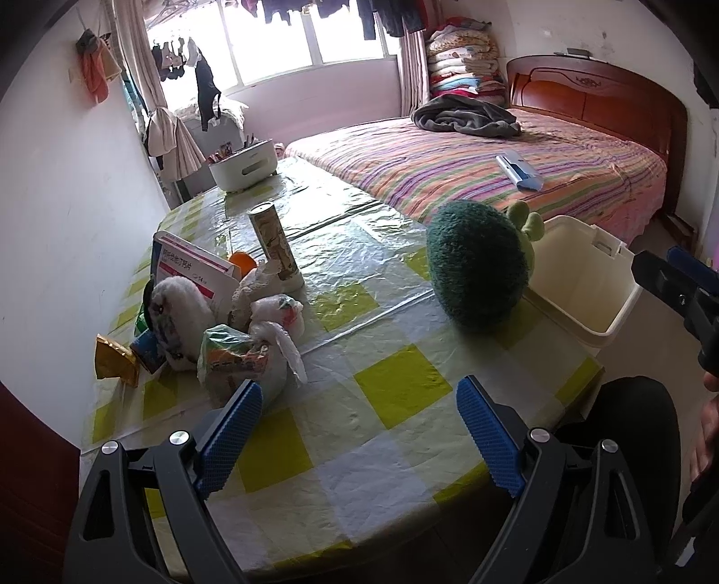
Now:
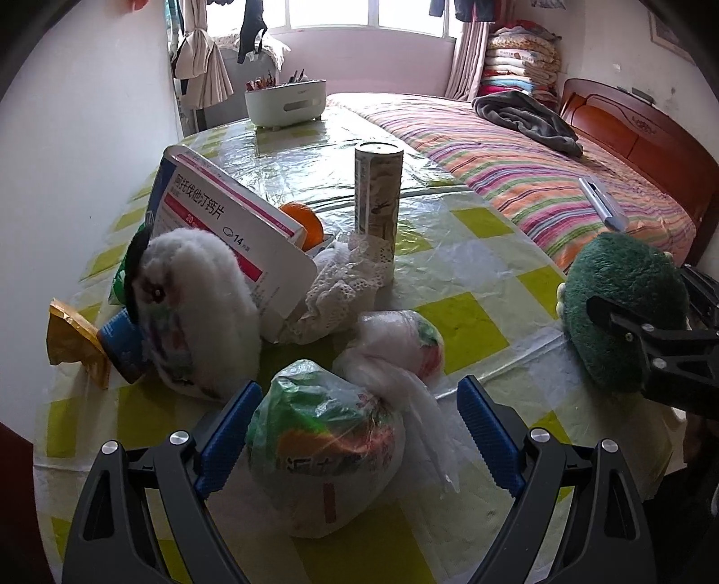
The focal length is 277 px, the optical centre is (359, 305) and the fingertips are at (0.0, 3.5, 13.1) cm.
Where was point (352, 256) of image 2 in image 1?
[256, 273]
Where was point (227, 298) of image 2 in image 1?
[192, 305]
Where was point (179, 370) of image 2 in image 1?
[174, 348]
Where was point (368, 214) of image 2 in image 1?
[266, 248]
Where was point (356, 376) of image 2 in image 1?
[251, 332]
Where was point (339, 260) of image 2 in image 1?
[250, 277]
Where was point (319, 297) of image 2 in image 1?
[236, 297]
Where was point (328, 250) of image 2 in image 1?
[248, 274]
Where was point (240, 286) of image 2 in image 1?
[200, 300]
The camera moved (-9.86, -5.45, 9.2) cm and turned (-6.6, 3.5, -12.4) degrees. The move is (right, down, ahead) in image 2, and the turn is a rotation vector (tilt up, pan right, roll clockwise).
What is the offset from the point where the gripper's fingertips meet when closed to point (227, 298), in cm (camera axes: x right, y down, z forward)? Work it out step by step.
Same point in image 1: (192, 305)
Lens distortion: too large to triangulate
Depth ≈ 11.3 cm
Right of the camera ≈ -5.9 cm
Down from the camera ≈ -0.3 cm
Offset = (right, down, depth) − fingertips = (-5.9, -0.3, 11.3) − (0.0, 3.5, 13.1) = (-5.9, -3.8, -1.8) cm
Between the fingers? no
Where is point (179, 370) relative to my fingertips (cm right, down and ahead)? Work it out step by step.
Same point in image 1: (174, 348)
Lens distortion: too large to triangulate
Depth ≈ 11.1 cm
Right of the camera ≈ -8.8 cm
Down from the camera ≈ 3.2 cm
Offset = (right, down, depth) − fingertips = (-8.8, 3.2, 11.1) − (0.0, 3.5, 13.1) = (-8.8, -0.3, -2.0) cm
Between the fingers? no
